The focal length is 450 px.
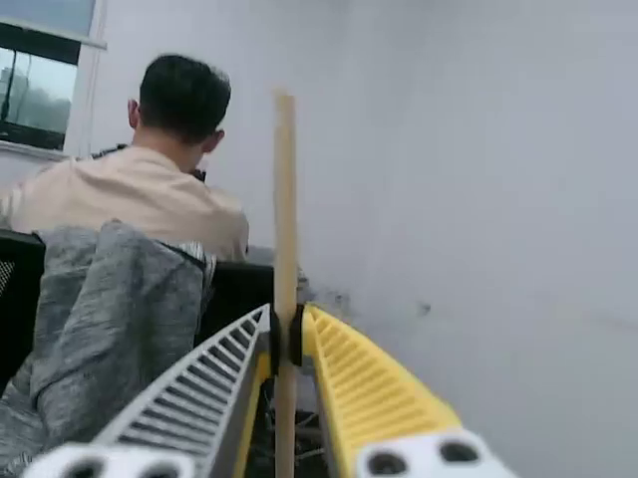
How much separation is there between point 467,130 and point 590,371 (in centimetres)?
77.3

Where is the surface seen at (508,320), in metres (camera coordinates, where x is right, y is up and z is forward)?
(0.455, -0.193, 1.077)

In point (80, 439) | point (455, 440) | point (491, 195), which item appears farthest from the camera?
point (491, 195)

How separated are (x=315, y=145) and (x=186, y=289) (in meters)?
1.551

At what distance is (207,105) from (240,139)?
1.229m

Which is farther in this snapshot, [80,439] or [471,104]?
[471,104]

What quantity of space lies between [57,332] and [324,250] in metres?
1.478

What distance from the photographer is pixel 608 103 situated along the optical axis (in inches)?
37.38

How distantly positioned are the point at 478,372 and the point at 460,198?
49.8 centimetres

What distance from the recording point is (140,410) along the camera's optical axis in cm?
8.5

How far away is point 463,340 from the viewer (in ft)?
3.990

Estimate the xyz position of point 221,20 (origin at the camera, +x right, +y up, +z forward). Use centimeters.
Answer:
(-42.1, 95.9, 198.0)

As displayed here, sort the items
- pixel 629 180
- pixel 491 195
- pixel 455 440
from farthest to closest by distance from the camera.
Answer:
pixel 491 195
pixel 629 180
pixel 455 440

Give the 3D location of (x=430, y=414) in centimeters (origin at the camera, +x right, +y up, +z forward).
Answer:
(2.1, -3.3, 8.5)

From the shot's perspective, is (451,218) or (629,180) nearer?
(629,180)

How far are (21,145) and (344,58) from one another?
1.427 metres

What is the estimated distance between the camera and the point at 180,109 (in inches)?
29.69

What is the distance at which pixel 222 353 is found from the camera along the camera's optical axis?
106mm

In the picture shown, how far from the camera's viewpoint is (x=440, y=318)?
1.325m

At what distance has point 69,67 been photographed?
6.660ft

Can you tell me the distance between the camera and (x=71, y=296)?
18.71 inches

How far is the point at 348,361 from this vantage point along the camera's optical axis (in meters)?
0.104

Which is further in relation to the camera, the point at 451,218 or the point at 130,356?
the point at 451,218
